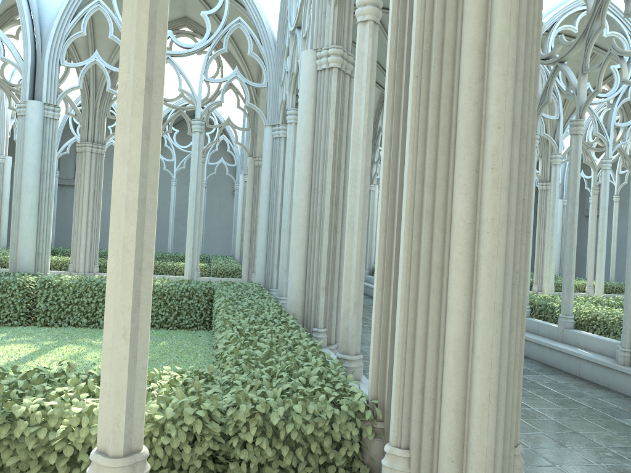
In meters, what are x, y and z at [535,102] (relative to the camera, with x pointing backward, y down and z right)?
(-2.88, -0.71, 1.16)

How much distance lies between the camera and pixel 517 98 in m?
2.65

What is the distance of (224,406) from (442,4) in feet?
7.88

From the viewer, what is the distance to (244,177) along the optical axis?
20.0 metres

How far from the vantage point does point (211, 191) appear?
27.8 meters

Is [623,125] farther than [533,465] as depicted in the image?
Yes

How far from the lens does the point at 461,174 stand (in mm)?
2620

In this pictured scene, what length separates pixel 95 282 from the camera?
31.7 feet

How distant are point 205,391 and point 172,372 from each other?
1.09 feet

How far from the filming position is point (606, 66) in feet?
28.3

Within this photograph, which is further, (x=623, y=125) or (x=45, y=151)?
(x=623, y=125)

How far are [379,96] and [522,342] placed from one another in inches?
707

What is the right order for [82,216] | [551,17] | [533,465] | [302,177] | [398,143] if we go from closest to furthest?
[398,143], [533,465], [302,177], [551,17], [82,216]

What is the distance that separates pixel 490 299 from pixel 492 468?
79 centimetres

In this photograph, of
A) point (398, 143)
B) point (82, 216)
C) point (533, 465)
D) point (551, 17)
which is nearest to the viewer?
point (398, 143)

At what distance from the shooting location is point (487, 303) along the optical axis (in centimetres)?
254

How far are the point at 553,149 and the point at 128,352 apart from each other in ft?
56.7

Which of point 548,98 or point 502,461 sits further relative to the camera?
point 548,98

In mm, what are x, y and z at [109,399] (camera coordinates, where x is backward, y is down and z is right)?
(-2460, 734, -925)

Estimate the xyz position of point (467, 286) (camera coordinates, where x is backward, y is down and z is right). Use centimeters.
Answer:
(-260, 24, 72)

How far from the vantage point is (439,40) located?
2.71 metres

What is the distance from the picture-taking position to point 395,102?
3.14m

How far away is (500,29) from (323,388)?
2.38 meters
